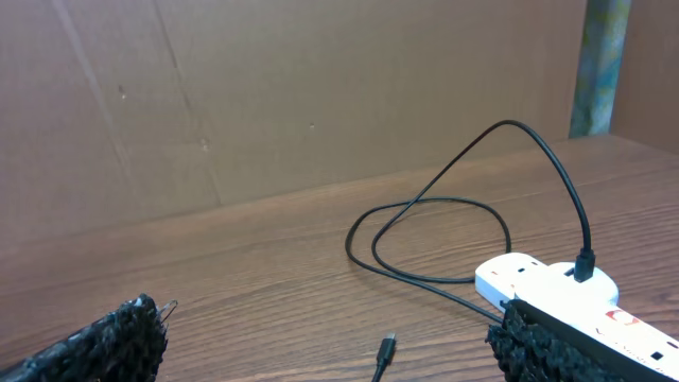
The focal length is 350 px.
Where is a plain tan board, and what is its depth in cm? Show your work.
Location: (347, 89)
Edge pixels: (193, 101), (571, 101)
Span in the image = 571 - 193 = 378 px
True span: about 66.7 cm
Depth = focal length * true span / span in the image = 350 * 66.7 / 378 = 61.8 cm
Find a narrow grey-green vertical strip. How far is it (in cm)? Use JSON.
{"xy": [607, 15], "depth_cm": 59.8}
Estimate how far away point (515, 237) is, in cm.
40.7
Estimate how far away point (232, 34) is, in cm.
53.5
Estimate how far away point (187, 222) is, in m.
0.601
